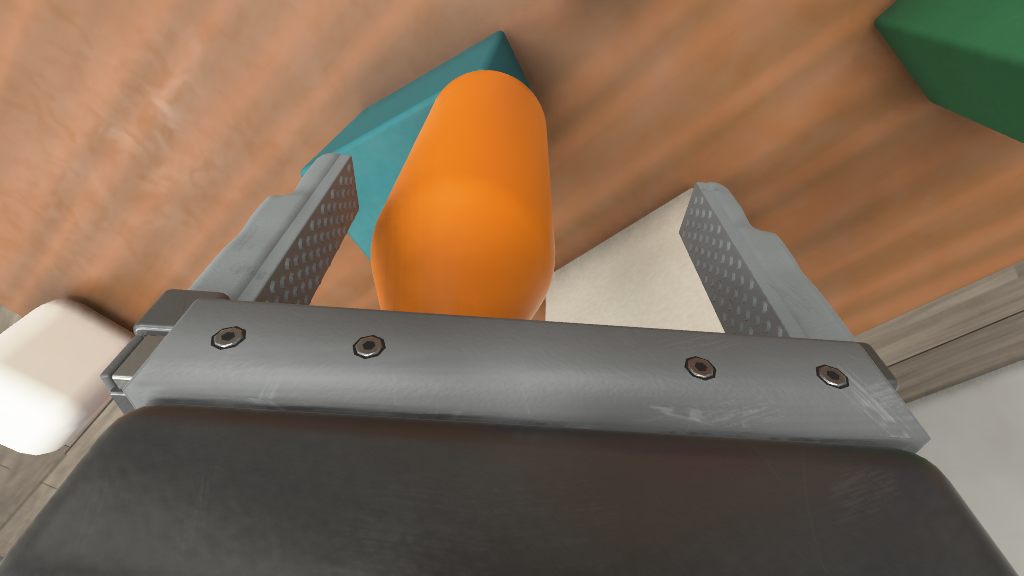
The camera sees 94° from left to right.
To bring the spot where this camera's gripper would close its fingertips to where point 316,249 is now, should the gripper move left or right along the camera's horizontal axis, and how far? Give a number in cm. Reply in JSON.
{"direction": "left", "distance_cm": 5.6}

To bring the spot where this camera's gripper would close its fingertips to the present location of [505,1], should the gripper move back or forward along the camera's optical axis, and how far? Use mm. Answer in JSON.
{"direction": "forward", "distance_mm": 201}

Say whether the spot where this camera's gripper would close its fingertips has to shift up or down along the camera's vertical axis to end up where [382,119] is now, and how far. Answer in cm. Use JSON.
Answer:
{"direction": "up", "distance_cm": 7.5}

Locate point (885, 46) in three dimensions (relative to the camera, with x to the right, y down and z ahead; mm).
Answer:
(282, -182, 363)

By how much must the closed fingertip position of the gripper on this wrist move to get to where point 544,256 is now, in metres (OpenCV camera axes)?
(0.007, 0.020, 0.002)

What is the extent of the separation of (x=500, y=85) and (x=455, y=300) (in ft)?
0.494

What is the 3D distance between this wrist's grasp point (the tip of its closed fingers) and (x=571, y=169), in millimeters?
291

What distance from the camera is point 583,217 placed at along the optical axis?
465 millimetres

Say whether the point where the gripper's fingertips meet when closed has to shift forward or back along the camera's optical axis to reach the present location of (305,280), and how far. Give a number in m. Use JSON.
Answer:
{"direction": "back", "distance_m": 0.038}

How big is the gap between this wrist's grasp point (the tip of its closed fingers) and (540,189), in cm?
2.4

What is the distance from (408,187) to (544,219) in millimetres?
48

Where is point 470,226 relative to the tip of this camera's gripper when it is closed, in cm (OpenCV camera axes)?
(-1.6, 1.2, -1.4)

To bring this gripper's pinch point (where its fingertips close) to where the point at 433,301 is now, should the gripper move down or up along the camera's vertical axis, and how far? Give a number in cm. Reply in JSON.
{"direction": "down", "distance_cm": 3.5}

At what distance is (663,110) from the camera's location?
0.401m

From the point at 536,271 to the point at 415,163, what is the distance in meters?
0.063

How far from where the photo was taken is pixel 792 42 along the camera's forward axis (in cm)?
36.6

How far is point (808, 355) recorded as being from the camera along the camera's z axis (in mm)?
78

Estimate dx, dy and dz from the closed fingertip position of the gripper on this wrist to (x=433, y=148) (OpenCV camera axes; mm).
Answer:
(-33, -22, 21)

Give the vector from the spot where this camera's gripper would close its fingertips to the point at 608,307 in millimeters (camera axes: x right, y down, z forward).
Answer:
(76, 47, 237)

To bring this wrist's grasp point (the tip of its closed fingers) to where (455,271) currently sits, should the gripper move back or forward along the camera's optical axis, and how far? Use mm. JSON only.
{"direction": "back", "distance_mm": 23}
